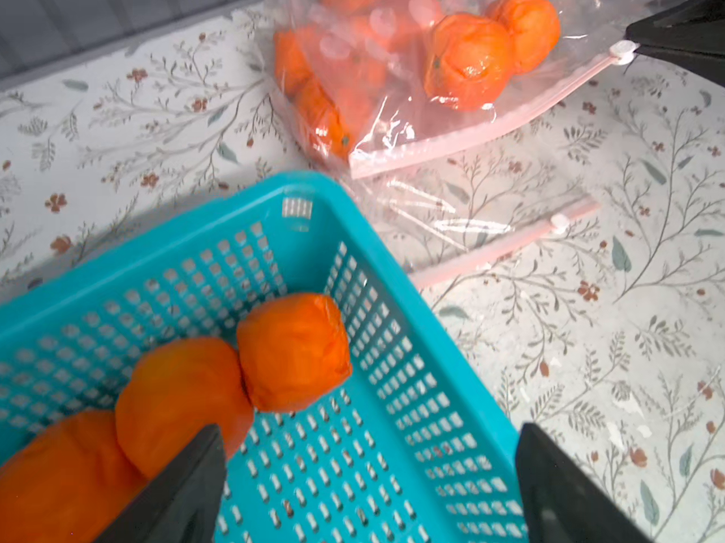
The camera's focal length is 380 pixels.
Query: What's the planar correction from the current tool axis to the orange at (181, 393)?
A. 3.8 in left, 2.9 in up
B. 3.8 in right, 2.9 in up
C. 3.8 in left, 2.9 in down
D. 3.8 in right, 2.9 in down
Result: C. 3.8 in left, 2.9 in down
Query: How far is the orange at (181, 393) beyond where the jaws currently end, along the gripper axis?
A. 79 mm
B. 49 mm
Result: A. 79 mm
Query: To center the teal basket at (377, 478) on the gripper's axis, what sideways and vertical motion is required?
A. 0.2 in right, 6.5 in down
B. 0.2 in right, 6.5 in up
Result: A. 0.2 in right, 6.5 in down
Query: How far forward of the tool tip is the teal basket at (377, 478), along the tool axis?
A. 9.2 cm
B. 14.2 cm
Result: A. 9.2 cm
